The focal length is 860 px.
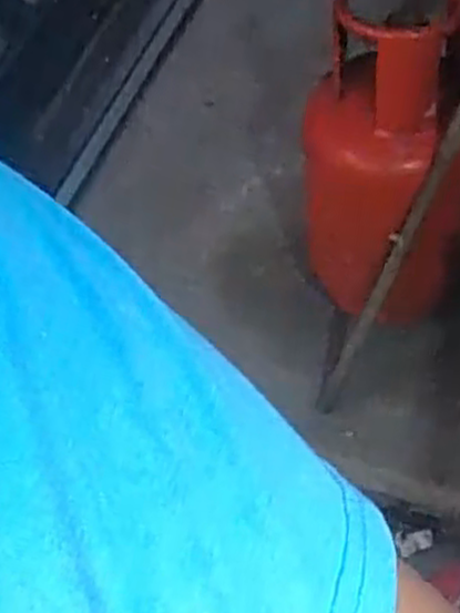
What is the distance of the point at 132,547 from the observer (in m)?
0.18

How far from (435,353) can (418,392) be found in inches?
3.12

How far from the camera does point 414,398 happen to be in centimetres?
144.3

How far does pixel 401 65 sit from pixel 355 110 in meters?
0.17

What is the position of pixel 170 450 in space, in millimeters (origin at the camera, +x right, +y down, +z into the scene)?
(-13, 31, 185)

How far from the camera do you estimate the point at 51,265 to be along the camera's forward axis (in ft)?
0.59

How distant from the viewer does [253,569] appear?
0.617ft

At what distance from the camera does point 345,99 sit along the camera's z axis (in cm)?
139.7

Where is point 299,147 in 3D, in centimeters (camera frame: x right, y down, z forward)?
(12.8, -28.3, 159.7)

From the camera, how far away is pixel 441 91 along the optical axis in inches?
46.59

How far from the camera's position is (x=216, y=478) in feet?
0.62

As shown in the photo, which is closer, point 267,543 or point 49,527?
point 49,527

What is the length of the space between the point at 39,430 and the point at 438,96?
111.5 cm

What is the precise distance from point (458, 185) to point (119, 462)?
115.5cm

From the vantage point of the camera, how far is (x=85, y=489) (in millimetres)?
171

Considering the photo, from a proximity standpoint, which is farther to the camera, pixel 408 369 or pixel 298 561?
pixel 408 369

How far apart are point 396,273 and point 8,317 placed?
49.44 inches

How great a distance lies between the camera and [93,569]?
6.82 inches

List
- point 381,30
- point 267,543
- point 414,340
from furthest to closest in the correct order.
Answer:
point 414,340 → point 381,30 → point 267,543

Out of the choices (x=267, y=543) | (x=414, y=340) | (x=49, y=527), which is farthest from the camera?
(x=414, y=340)

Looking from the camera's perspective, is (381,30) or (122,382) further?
(381,30)

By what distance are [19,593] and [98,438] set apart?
3.4cm

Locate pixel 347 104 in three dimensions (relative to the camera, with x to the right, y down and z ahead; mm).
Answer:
(186, -314, 1392)
